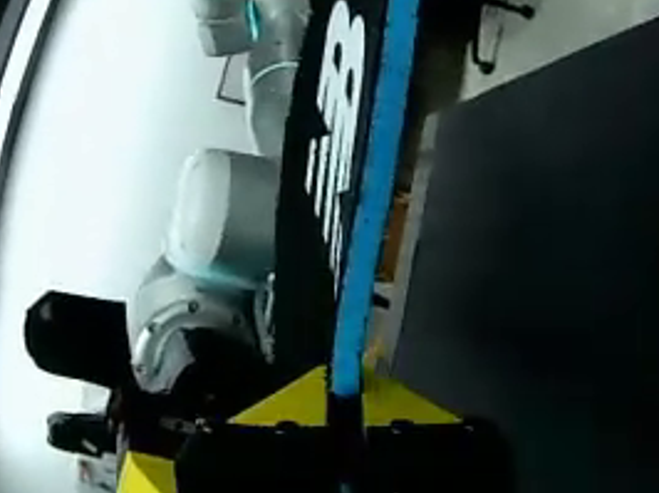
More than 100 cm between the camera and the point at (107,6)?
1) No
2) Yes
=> 2
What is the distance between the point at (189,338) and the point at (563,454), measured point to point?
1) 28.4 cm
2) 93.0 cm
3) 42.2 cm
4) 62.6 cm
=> 3
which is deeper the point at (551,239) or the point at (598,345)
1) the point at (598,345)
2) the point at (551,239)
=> 2
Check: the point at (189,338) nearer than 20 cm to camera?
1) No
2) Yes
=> 1
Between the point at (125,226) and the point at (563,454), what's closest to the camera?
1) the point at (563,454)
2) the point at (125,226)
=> 1
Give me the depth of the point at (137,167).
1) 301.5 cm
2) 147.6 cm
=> 1
